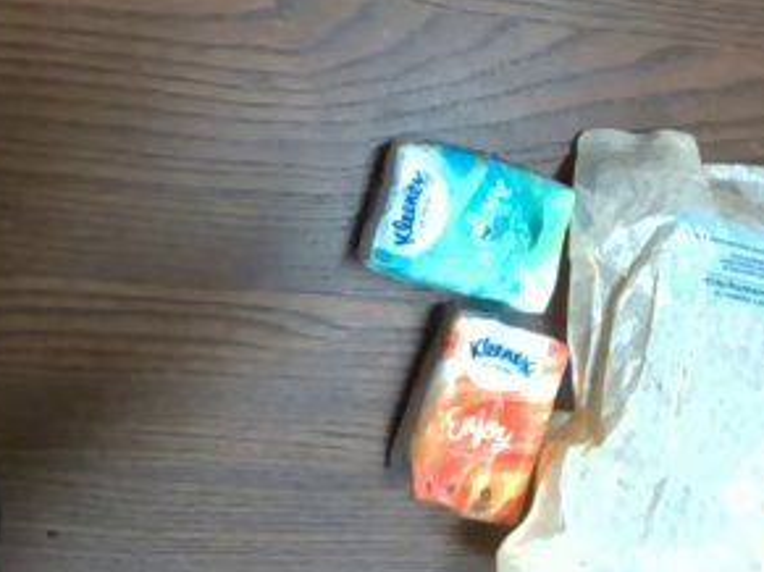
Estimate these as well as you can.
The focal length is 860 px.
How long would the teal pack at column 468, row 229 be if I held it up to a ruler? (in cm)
7.5 cm
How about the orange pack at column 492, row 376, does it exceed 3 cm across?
Yes
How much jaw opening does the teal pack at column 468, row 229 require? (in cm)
5.3 cm
